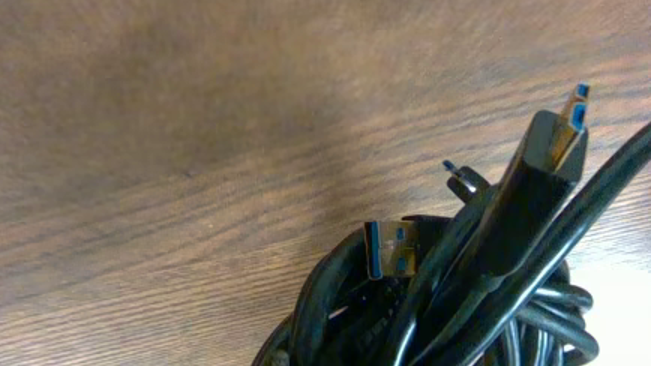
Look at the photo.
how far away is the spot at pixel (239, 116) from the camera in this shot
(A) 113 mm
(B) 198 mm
B
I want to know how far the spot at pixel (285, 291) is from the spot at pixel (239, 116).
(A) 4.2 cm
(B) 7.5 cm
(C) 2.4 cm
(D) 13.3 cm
B
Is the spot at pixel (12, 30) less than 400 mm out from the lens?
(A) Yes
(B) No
A
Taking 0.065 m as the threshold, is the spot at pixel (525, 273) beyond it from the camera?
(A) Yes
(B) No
A
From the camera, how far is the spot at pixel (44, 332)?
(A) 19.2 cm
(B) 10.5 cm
A
